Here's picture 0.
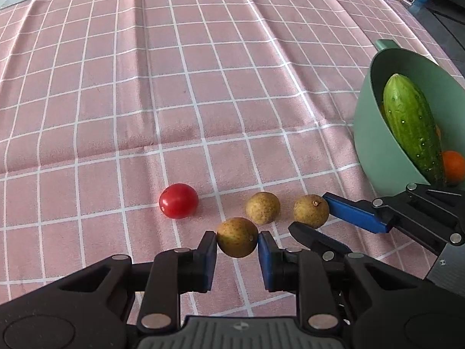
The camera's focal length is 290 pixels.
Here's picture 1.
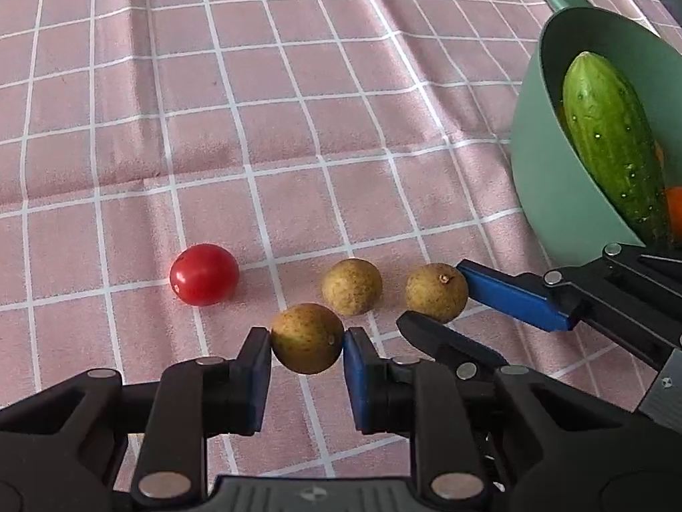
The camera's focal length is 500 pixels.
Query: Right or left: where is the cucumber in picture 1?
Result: right
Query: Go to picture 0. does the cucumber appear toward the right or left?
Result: right
